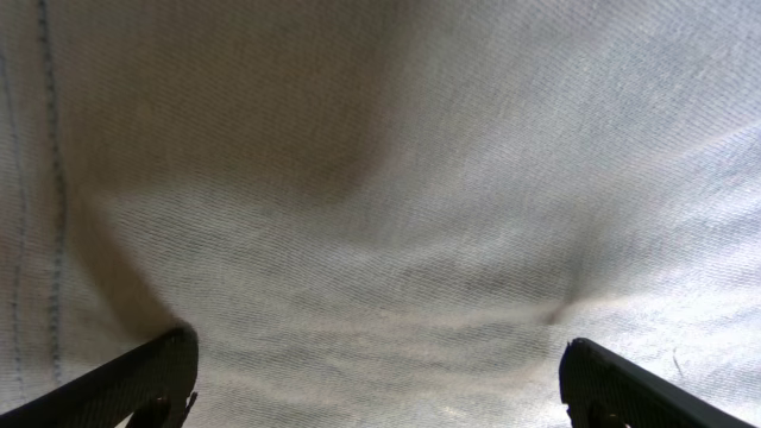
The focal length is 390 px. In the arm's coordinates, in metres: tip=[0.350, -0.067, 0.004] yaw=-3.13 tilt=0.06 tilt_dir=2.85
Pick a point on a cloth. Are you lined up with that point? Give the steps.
Cloth: pixel (410, 188)
Going straight down, the gripper lands at: (376, 330)
Gap right in the picture ≈ 0.007 m
Gap up in the picture ≈ 0.041 m
Picture right, in the arm's axes = (cos(yaw), sin(yaw)) = (cos(-3.13), sin(-3.13)) = (-1.000, -0.012)
Picture up, in the arm's axes = (-sin(yaw), cos(yaw)) = (0.012, -1.000)
Move = gap right * picture right + gap up * picture up = 0.007 * (-1.000, -0.012) + 0.041 * (0.012, -1.000) = (-0.007, -0.041) m
Target = tip + move = (0.350, -0.067) + (-0.007, -0.041) = (0.343, -0.108) m
Length of the move = sqrt((-0.007)^2 + (-0.041)^2) = 0.042 m
Lined up (within 0.02 m)? 0.042 >= 0.02, so no
